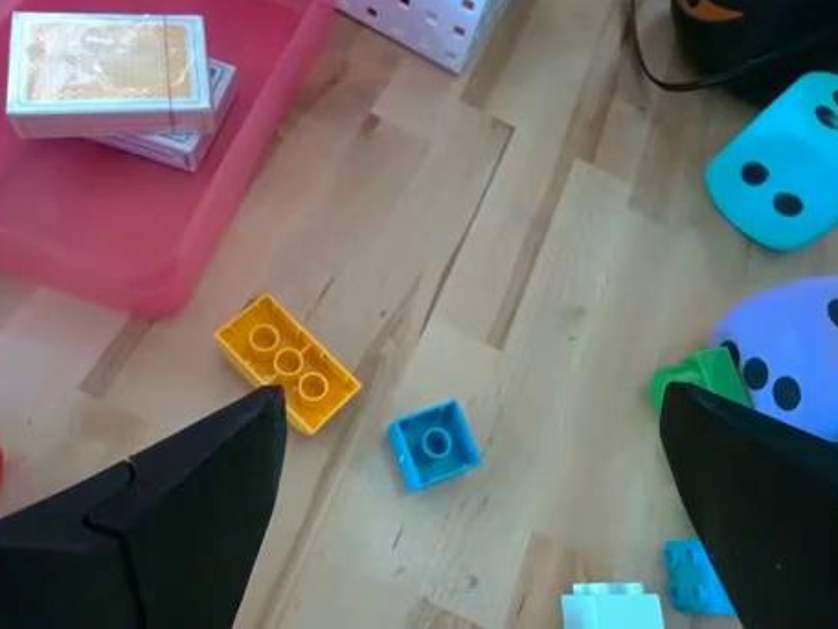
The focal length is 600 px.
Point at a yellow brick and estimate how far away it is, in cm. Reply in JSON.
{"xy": [289, 361], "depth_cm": 27.8}
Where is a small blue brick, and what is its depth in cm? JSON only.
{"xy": [434, 447], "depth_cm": 27.9}
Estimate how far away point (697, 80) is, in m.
0.46
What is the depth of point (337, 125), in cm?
36.2
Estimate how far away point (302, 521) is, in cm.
26.4
